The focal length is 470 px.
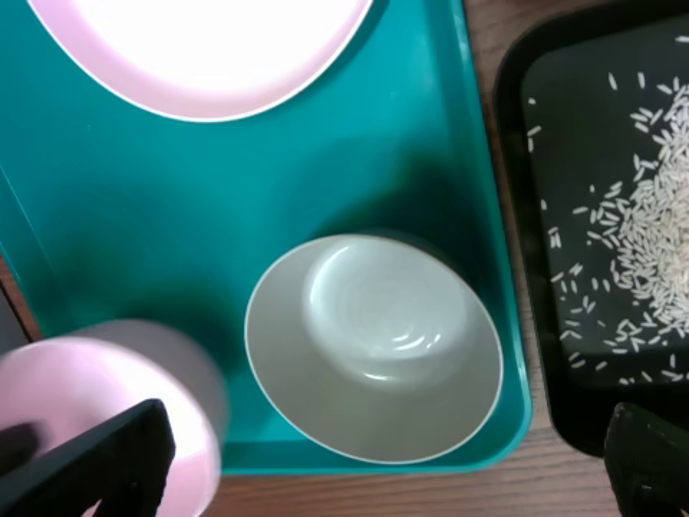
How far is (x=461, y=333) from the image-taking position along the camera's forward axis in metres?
0.237

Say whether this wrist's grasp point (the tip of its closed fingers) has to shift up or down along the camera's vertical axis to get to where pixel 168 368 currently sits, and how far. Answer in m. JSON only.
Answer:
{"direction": "down", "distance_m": 0.023}

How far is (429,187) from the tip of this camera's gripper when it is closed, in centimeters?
14.7

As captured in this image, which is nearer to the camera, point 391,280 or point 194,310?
point 391,280

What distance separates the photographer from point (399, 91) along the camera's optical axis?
0.685ft

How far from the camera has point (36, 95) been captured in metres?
0.275

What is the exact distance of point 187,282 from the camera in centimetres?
28.9

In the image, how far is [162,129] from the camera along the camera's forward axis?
0.841 ft

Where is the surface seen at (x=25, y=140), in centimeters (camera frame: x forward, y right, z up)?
(28.9, -18.7, 7.0)

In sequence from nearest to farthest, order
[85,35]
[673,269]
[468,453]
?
[673,269] < [85,35] < [468,453]

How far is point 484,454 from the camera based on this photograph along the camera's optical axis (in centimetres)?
24.9

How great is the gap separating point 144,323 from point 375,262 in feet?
0.464

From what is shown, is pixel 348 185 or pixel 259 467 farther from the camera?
pixel 259 467

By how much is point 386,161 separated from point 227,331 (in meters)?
0.147

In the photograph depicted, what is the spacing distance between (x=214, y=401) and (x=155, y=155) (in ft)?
0.457

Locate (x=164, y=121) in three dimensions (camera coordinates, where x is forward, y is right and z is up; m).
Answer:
(0.254, -0.094, 0.072)

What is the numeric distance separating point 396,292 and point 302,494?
0.603 ft

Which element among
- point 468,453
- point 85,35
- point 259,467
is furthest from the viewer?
point 259,467

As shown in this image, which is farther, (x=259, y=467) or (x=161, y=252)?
(x=259, y=467)

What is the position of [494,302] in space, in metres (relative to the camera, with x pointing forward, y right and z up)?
(0.223, 0.074, -0.021)

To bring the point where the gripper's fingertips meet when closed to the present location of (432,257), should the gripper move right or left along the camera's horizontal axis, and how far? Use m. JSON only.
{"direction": "right", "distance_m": 0.026}

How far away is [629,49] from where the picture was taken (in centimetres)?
17.4

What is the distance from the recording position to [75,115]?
0.890 feet

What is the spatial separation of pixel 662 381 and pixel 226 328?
9.55 inches

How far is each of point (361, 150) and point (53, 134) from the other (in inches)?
7.24

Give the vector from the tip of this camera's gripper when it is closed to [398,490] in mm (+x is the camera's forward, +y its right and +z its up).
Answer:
(209, 27, -118)

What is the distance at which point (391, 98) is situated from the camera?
21.1cm
